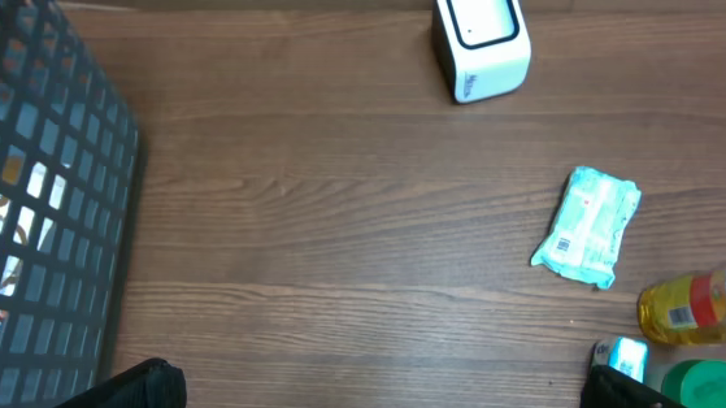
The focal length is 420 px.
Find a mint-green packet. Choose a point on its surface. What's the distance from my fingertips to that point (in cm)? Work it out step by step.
Where the fingertips would meet: pixel (373, 384), depth ≈ 9.5 cm
Mint-green packet: pixel (577, 252), depth ≈ 42.9 cm
Forward = object depth - fingertip depth = 42.9 - 9.5 = 33.4 cm
Right of the fingertips ≈ 20.4 cm
Down from the fingertips ≈ -1.6 cm
Total distance = √(forward² + right² + down²) = √(33.4² + 20.4² + (-1.6)²) = 39.2 cm
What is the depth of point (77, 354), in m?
0.354
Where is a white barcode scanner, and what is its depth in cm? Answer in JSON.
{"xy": [478, 30], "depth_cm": 46.1}
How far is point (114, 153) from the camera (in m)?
0.408
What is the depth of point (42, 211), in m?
0.311
